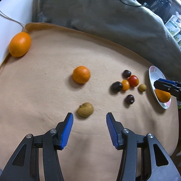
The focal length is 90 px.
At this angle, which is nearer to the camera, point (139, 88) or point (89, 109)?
point (89, 109)

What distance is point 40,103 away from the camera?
0.458 feet

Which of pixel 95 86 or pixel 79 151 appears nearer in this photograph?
pixel 79 151

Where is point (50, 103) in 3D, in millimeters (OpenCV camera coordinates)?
(-75, 23, 146)

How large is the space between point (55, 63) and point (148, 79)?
1.033ft

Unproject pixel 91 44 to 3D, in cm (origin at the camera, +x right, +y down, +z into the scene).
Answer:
(0.3, -14.0, 23.6)

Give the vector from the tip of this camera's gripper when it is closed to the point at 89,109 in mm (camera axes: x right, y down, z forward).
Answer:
(-1, -5, 19)

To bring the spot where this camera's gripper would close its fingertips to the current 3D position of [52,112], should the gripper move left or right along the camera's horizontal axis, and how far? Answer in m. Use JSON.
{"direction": "left", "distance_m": 0.068}

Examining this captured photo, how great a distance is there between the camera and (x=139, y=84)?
24.2 centimetres

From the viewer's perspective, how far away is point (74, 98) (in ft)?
0.542

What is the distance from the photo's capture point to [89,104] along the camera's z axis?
0.501ft

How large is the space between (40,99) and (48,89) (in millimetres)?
25

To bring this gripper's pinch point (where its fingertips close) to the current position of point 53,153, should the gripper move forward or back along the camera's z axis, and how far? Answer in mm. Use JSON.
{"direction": "back", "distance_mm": 82}

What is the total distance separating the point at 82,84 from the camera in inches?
7.17

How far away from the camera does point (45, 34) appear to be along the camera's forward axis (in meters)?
0.200

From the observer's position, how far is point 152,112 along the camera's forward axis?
0.219 metres

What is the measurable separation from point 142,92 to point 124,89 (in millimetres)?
87

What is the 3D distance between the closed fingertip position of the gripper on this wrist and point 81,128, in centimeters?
3.9

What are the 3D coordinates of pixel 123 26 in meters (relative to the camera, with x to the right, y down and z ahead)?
(0.095, -0.188, 0.187)

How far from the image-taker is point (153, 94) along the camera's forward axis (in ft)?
0.753

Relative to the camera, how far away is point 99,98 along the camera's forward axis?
0.182 metres

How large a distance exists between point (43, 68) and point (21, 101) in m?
0.085

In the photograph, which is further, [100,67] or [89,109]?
[100,67]

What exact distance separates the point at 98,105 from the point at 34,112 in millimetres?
130

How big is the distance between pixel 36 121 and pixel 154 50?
0.407 meters

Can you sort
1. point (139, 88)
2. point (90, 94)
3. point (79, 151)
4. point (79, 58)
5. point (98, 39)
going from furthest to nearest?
point (98, 39) → point (139, 88) → point (79, 58) → point (90, 94) → point (79, 151)

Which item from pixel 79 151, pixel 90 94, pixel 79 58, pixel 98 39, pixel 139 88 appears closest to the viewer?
pixel 79 151
